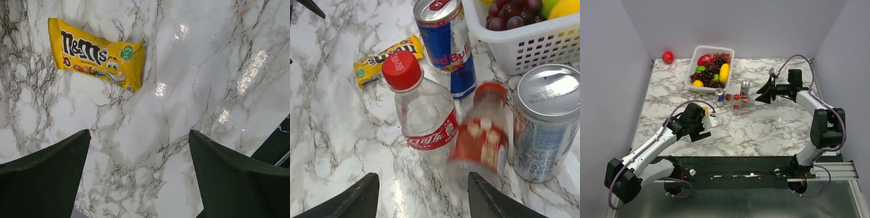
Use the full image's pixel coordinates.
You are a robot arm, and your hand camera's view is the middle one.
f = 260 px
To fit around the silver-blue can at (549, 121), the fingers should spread 0.051 m.
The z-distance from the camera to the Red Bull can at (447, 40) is 0.272 m.
